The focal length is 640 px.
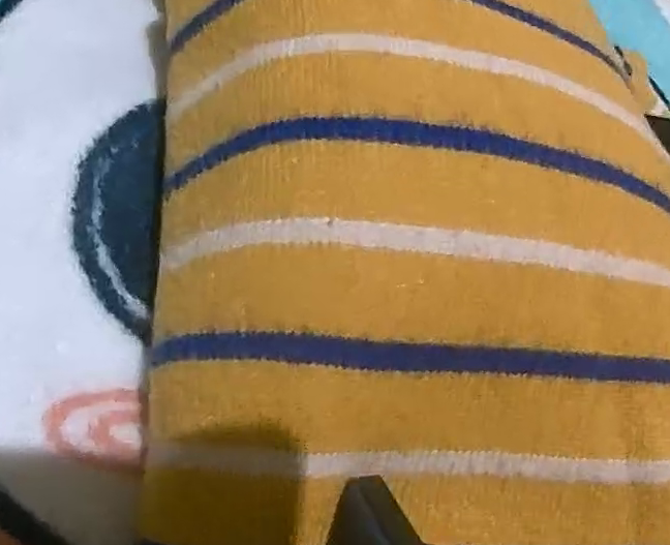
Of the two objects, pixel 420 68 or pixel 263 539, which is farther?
pixel 420 68

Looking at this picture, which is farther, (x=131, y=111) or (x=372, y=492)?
(x=131, y=111)

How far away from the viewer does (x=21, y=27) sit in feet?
0.576

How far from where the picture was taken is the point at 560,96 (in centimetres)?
13.8

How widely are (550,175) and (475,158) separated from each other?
18 mm

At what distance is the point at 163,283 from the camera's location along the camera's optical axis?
129mm

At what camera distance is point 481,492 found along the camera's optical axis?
113mm

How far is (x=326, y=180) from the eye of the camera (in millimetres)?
120

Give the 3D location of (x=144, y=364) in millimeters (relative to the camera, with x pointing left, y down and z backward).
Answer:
(46, 22, -148)

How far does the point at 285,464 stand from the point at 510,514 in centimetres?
4.5

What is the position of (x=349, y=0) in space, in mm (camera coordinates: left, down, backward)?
(-6, -59, -132)

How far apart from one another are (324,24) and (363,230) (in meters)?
0.047

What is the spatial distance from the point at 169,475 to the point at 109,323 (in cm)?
5.2

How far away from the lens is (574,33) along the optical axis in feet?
0.501

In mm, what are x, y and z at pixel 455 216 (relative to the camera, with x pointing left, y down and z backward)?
(-23, -11, -121)

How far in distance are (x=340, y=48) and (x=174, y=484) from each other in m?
0.093

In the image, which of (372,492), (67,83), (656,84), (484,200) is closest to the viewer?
(372,492)

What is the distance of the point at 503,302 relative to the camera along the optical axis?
119mm

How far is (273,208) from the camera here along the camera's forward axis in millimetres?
119

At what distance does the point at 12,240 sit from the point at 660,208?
0.533 feet

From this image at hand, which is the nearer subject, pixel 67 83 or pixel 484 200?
pixel 484 200

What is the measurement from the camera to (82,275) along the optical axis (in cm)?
15.1

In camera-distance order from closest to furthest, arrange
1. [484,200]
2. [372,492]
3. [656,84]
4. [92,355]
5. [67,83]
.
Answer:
[372,492] → [484,200] → [92,355] → [67,83] → [656,84]
